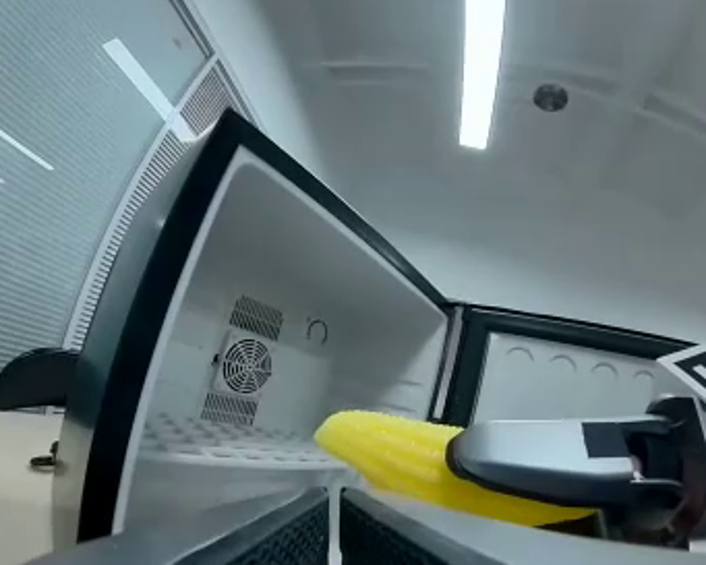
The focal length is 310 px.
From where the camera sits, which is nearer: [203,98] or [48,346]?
[48,346]

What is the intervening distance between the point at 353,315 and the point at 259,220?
0.28 metres

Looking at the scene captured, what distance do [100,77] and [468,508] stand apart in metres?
1.47

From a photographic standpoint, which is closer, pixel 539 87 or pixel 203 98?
pixel 203 98

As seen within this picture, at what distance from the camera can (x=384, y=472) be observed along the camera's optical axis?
139 mm

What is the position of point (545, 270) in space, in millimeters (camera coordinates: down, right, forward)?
(-148, 1740, 2634)

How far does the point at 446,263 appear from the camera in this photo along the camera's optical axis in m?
2.86

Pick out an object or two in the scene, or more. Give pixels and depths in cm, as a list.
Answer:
- corn (392, 450): 14.3 cm

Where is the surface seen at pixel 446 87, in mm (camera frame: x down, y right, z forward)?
(-1598, 763, 2366)

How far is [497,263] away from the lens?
2.75m

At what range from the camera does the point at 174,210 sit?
0.582 ft

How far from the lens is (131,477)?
14.3 centimetres

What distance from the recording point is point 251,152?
220 millimetres

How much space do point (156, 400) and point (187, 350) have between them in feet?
0.24

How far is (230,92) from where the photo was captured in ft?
5.01

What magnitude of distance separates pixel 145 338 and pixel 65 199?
1124 millimetres

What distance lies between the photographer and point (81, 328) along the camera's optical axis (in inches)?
35.86

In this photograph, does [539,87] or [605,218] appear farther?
[605,218]
